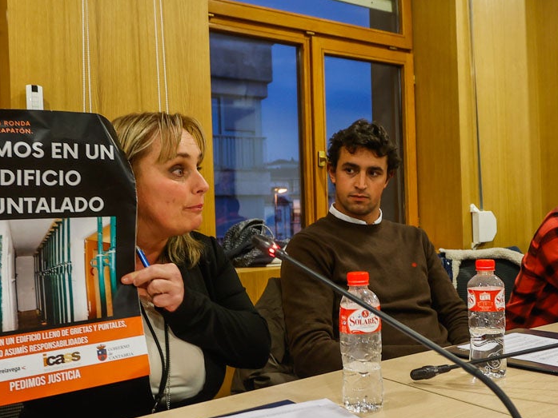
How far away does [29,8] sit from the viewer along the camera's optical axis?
2.03 m

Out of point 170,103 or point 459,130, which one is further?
point 459,130

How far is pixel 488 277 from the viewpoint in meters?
1.22

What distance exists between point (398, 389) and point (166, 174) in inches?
26.1

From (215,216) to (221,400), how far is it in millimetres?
1626

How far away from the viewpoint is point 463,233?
3195mm

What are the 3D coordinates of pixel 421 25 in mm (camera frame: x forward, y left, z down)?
(3413, -823, -1059)

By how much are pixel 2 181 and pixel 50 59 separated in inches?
51.0

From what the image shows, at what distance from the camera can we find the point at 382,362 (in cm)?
136

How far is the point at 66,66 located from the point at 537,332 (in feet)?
5.61

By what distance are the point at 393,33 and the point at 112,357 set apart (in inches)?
115

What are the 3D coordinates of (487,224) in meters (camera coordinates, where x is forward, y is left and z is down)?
(3.22, -1.14, 0.08)

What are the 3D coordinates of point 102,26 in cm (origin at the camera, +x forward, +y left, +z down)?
(217, 63, -66)

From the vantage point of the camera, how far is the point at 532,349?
1.19 m

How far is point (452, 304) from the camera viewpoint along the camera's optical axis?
2043mm

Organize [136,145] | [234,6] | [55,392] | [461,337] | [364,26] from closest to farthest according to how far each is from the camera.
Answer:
[55,392]
[136,145]
[461,337]
[234,6]
[364,26]

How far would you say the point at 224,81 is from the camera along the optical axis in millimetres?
2880

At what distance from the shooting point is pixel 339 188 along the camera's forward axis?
79.6 inches

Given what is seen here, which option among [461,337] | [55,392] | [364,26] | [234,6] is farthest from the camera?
[364,26]

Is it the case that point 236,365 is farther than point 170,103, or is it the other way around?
point 170,103

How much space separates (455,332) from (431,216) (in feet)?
4.80

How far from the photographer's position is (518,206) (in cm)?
349

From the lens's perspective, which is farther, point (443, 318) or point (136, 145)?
point (443, 318)
